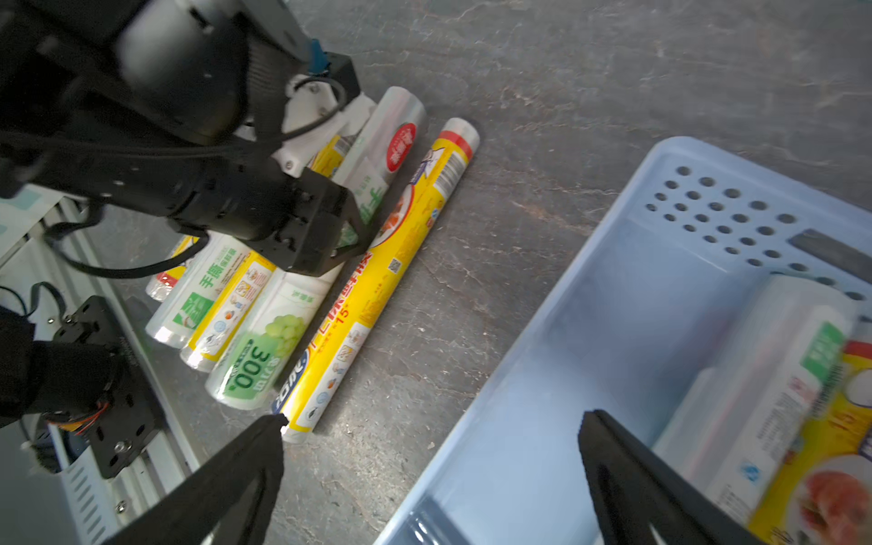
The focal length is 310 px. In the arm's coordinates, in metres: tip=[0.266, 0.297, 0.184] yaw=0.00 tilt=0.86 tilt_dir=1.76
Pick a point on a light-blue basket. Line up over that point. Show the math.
Light-blue basket: pixel (622, 335)
Going straight down, the gripper lands at: (463, 418)
Offset right in the image ≈ 0.121 m
Offset up in the image ≈ 0.055 m
Image right, in the arm's axes = (cos(yaw), sin(yaw)) = (cos(0.00), sin(0.00)) = (1.000, 0.000)
Image up, in the arm's axes = (-sin(yaw), cos(yaw)) = (0.000, 1.000)
Move = offset right · image right + offset up · image up = 0.121 · (1.000, 0.000) + 0.055 · (0.000, 1.000) = (0.121, 0.055) m
New position = tip + move = (0.266, 0.297) + (0.121, 0.055) = (0.387, 0.352) m
Length of the move = √(0.121² + 0.055²) = 0.133 m
Already lined up (within 0.02 m)? 0.133 ≥ 0.02, so no
